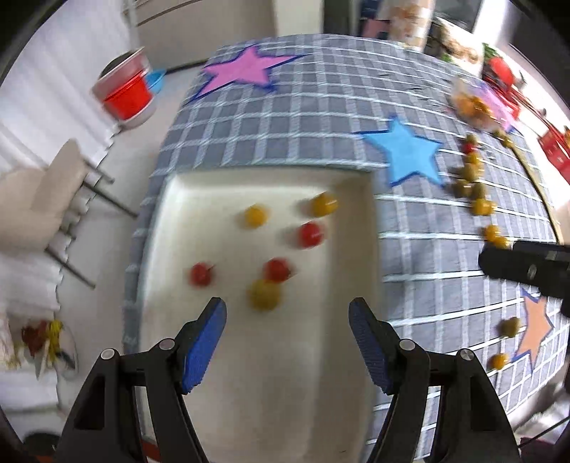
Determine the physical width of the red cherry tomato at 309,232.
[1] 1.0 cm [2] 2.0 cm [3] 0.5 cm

2

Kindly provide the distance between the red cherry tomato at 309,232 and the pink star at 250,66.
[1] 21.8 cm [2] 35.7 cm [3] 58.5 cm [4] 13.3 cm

2

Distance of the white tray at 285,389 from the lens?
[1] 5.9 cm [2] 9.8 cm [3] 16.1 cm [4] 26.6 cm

3

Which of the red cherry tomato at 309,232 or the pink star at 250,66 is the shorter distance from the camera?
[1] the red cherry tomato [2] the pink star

1

